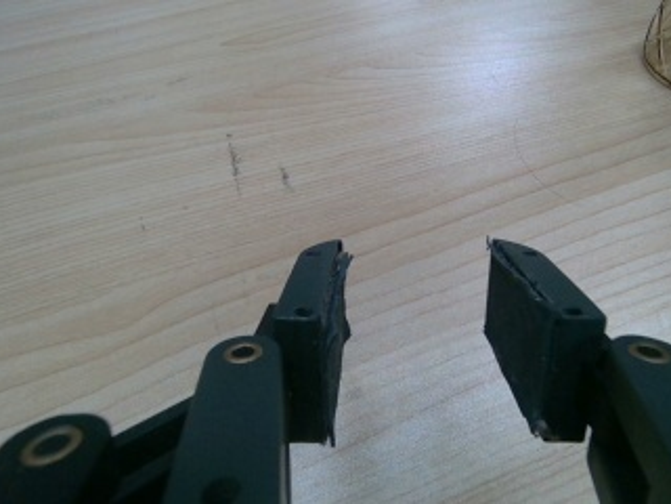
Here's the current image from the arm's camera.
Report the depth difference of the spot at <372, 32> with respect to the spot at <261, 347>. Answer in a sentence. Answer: Compared with the spot at <261, 347>, the spot at <372, 32> is farther from the lens by 193 mm.
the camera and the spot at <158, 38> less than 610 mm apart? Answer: Yes.
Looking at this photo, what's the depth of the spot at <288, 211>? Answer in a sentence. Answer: Relative to the camera, the spot at <288, 211> sits at a depth of 196 mm.
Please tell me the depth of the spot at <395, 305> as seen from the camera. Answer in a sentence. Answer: From the viewpoint of this photo, the spot at <395, 305> is 166 mm away.
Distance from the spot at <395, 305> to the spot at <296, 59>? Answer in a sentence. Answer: The distance from the spot at <296, 59> to the spot at <395, 305> is 162 mm.
